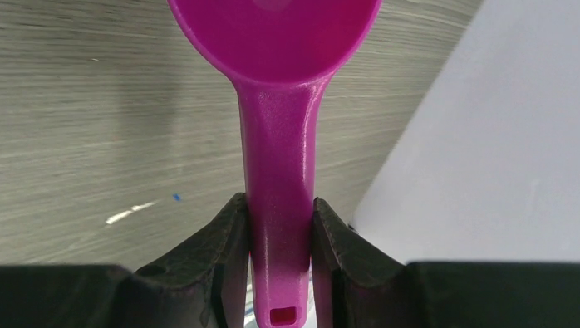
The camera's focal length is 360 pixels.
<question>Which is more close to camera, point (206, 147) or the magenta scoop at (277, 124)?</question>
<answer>The magenta scoop at (277, 124)</answer>
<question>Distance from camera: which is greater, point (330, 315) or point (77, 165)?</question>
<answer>Point (77, 165)</answer>
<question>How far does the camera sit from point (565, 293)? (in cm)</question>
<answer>3.3 cm</answer>
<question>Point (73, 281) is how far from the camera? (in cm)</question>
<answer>3.3 cm</answer>
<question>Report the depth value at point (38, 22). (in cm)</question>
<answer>12.2 cm</answer>
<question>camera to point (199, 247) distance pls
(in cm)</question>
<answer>9.1 cm</answer>
